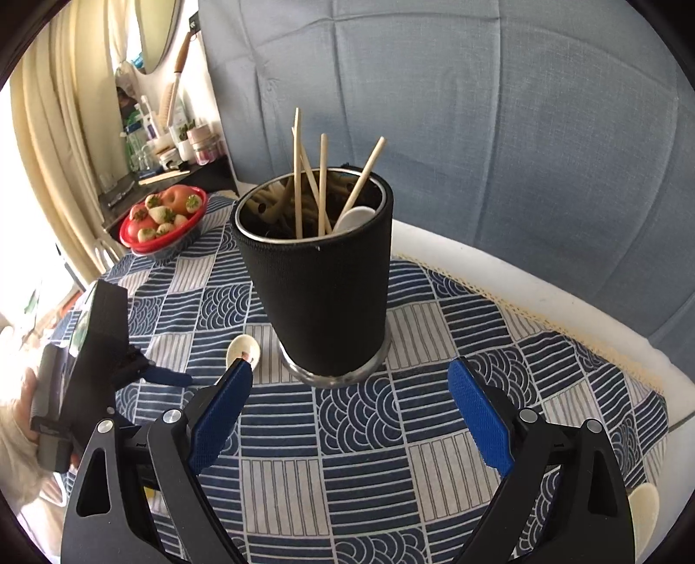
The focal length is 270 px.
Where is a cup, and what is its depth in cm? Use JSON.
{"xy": [322, 290], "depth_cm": 15.5}
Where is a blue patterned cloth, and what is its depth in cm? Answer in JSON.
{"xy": [372, 470], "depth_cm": 18.4}
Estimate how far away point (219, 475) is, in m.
0.179
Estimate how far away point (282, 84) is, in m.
0.336
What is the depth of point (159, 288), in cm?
35.3
